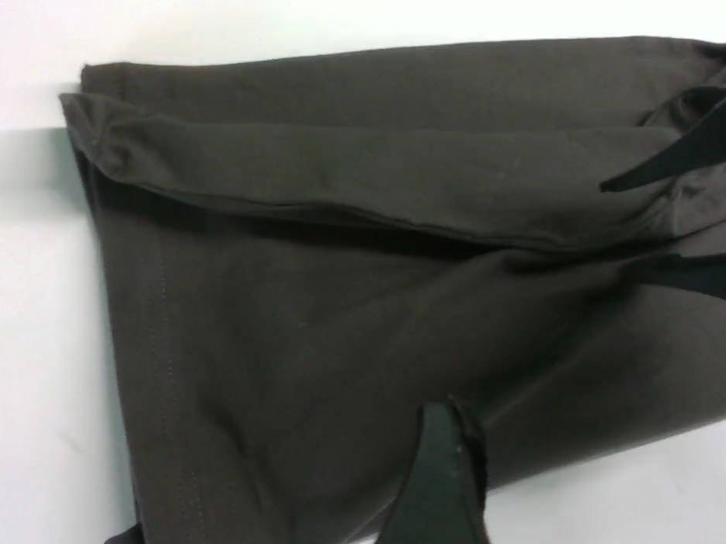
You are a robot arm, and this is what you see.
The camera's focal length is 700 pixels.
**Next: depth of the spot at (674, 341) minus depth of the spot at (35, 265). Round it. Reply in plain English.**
3 inches more distance.

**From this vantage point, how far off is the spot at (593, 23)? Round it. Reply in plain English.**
It's about 17 inches away.

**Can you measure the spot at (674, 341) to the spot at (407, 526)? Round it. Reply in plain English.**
13 inches or so.

